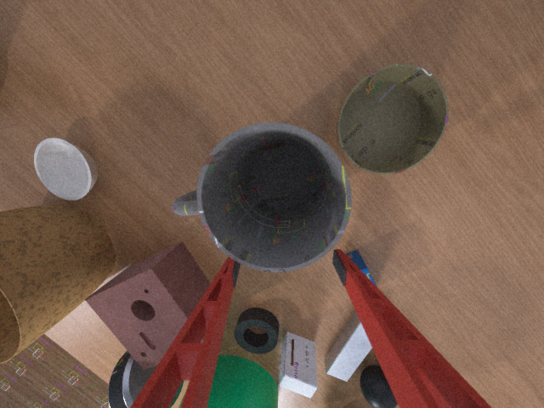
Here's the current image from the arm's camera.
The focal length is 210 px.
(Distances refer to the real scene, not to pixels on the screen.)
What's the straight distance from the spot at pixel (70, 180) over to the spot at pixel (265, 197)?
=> approximately 0.231 m
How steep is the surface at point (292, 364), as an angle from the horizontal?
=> approximately 90°
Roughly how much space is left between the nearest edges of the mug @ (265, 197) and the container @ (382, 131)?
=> approximately 0.016 m
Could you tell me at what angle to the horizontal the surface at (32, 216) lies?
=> approximately 85°
